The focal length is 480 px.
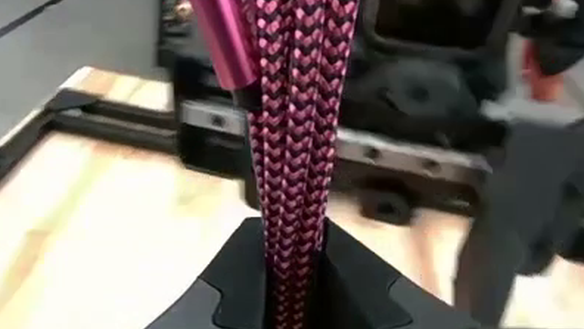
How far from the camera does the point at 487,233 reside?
148mm

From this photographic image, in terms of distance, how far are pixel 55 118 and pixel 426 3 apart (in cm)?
55.1

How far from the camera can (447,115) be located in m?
0.180

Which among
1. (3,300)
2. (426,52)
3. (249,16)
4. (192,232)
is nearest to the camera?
(249,16)

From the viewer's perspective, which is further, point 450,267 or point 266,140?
point 450,267

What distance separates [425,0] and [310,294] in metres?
0.118

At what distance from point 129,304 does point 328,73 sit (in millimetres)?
397

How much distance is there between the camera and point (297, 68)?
2.85 inches

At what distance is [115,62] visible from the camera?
2.566 m

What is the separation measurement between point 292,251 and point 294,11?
41 millimetres

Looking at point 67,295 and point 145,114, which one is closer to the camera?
point 67,295

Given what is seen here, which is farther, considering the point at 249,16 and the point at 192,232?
the point at 192,232

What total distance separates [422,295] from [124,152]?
0.571 m

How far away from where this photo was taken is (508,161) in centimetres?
15.4

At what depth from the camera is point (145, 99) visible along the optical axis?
691mm

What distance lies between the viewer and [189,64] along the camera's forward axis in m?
0.184

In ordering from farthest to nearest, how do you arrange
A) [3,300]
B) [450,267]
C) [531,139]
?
[450,267], [3,300], [531,139]

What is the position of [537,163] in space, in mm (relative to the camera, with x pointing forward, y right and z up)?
(152, 73, 1)

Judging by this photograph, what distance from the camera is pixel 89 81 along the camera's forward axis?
704 millimetres

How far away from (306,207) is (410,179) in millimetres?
119

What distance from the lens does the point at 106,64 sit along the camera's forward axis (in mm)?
2547

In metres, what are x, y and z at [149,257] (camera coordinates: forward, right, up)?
(0.463, -0.142, -0.092)

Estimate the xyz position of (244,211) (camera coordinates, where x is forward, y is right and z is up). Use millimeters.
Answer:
(551, -57, -54)
